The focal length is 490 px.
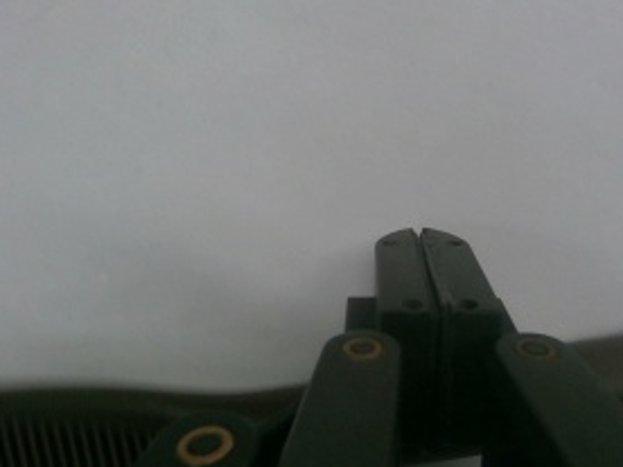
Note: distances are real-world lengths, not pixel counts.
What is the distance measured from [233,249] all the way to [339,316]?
3.0 cm

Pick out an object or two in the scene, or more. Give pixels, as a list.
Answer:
- comb (10,438)

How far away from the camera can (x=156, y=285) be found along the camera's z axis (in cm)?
12.1

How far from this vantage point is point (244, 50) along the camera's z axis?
0.129 meters

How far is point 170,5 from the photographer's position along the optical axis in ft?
0.444

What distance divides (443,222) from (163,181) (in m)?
0.069

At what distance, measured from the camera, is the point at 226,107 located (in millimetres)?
127

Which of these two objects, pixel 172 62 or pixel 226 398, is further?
pixel 172 62

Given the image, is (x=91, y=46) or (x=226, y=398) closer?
(x=226, y=398)

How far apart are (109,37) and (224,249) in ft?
0.215

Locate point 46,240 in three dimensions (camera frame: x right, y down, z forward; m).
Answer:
(-0.064, 0.002, 0.128)

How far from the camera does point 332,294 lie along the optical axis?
0.113m

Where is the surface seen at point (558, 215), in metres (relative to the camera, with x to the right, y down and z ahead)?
(0.057, -0.004, 0.107)

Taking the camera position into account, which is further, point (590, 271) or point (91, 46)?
point (91, 46)

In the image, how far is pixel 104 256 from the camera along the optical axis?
0.409 feet

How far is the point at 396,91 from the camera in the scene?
0.120m

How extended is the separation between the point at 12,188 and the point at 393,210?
95 millimetres

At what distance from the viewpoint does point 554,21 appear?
116 mm
